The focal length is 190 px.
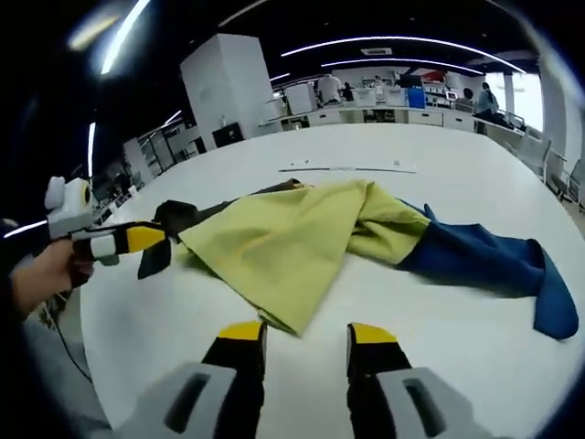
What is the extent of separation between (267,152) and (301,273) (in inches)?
22.21

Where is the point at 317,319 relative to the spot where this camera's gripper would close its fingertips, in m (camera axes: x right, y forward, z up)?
(0.000, 0.010, -0.010)

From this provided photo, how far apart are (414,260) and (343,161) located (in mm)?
299

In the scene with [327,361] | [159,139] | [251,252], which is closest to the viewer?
[327,361]

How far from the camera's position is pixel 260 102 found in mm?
2444

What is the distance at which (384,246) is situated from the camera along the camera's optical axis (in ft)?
0.553

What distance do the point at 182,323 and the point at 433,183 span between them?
1.281 ft

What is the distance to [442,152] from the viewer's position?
360 millimetres

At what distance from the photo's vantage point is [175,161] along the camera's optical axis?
5.040 m

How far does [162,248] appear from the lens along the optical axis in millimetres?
266

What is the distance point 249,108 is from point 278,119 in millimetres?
619

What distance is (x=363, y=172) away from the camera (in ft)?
1.085

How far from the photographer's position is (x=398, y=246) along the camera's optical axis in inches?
6.28

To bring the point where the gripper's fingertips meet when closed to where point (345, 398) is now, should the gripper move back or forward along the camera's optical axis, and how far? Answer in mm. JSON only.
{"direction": "back", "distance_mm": 42}

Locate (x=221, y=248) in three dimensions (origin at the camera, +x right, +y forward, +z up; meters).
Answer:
(-0.093, 0.205, -0.016)

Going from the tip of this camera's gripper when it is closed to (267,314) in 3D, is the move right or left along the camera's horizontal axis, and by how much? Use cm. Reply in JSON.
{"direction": "left", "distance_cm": 4.1}

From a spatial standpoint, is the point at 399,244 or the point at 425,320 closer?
the point at 425,320

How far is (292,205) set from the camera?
0.251 m

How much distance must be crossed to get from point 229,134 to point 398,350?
109.45 inches

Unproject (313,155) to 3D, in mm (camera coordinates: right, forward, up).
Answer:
(25, 466, 204)

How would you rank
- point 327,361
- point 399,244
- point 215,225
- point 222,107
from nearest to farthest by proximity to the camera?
point 327,361 < point 399,244 < point 215,225 < point 222,107

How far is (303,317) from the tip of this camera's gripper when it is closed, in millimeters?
18

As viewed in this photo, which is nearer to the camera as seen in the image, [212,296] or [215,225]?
[212,296]

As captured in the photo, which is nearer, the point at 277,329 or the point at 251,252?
the point at 277,329

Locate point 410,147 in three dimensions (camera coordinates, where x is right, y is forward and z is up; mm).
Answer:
(277, 405, 223)

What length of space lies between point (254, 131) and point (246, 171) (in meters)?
2.433

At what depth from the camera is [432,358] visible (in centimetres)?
8.9
